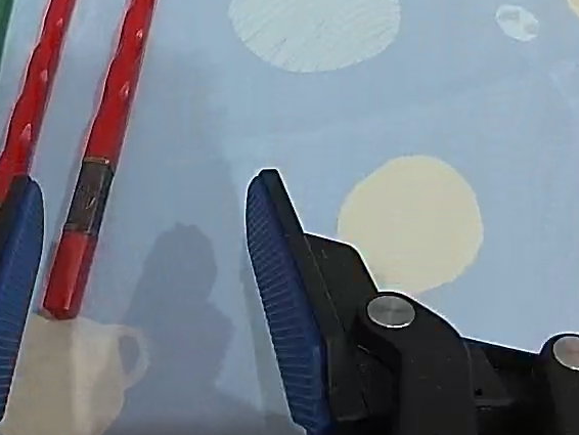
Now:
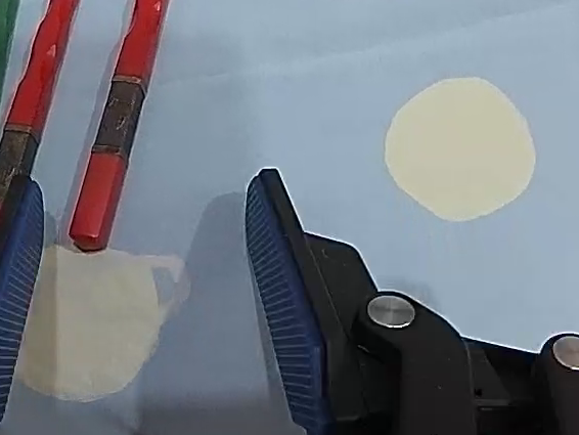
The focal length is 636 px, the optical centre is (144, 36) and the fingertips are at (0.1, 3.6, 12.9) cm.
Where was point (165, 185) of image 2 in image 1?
[131, 262]
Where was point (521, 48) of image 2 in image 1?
[477, 124]
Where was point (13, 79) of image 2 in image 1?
out of view
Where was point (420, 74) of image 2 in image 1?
[377, 152]
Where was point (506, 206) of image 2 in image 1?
[453, 279]
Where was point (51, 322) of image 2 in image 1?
[29, 384]
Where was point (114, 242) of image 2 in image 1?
[84, 312]
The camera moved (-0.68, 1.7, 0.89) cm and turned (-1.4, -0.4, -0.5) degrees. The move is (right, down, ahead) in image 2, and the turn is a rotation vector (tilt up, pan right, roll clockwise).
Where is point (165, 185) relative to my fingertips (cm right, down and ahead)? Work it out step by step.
Match in image 1: (131, 262)
Lens distortion: too large to triangulate
Depth by eye ≈ 13.4 cm
Right of the camera = (x - centre x) * depth / focal length = (165 - 144) * 13.4 / 636 = 0.4 cm
Down from the camera = (y - centre y) * depth / focal length = (185 - 36) * 13.4 / 636 = 3.1 cm
From the fingertips = (right, down, depth) - fingertips = (0.4, 3.1, 13.4) - (0.1, 3.6, 12.9) = (0.3, -0.5, 0.5) cm
Is that point where the fingertips would close? maybe
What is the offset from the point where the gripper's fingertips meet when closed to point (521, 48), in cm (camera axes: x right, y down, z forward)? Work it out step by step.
Match in image 1: (477, 124)
Lens distortion: too large to triangulate
Depth by eye ≈ 13.7 cm
Right of the camera ≈ 9.3 cm
Down from the camera ≈ 0.3 cm
From the fingertips = (right, down, depth) - fingertips = (9.3, 0.3, 13.7) - (0.1, 3.6, 12.9) = (9.2, -3.3, 0.8) cm
Is that point where the fingertips would close? no
